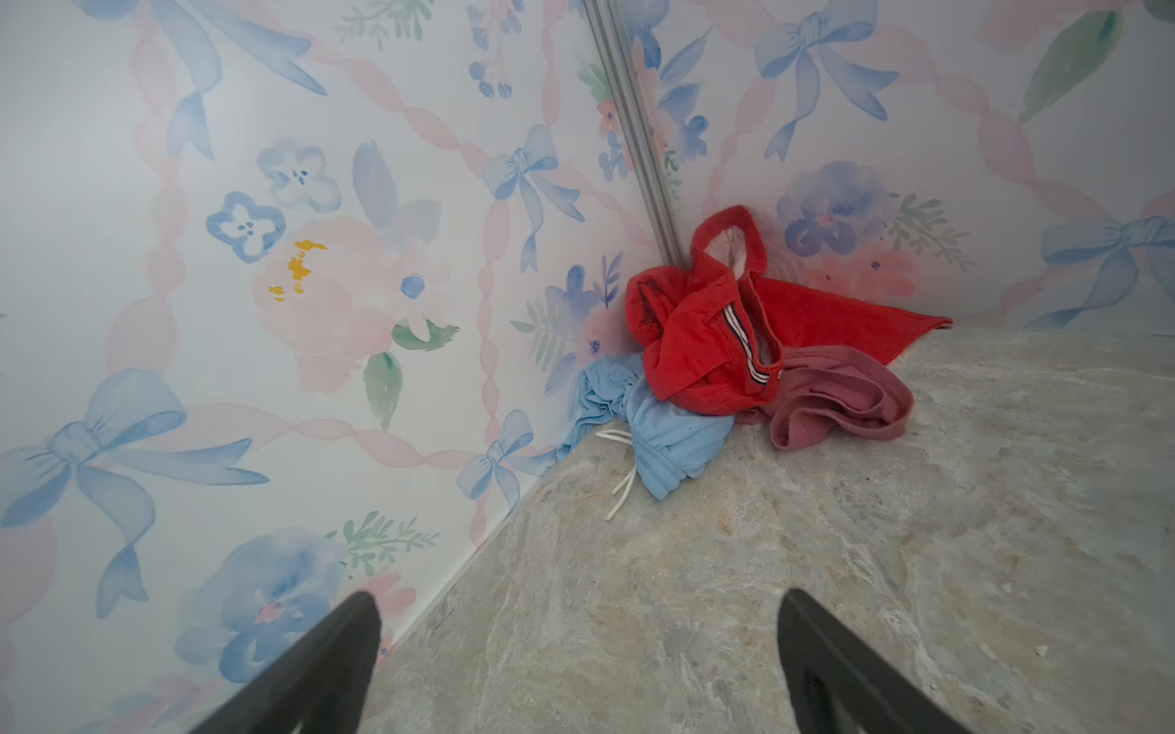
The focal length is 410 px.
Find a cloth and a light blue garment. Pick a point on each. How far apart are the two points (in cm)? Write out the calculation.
Cloth: at (838, 388), depth ≈ 48.8 cm
Light blue garment: at (679, 439), depth ≈ 52.2 cm
Offset in the image plane ≈ 19.1 cm
Depth offset = 52.2 − 48.8 = 3.4 cm
Straight-line distance = √(offset in the image plane² + depth offset²) = √(19.1² + 3.4²) = 19.4 cm
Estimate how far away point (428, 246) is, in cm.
53.5
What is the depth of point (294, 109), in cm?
43.3
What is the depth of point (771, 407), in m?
0.525
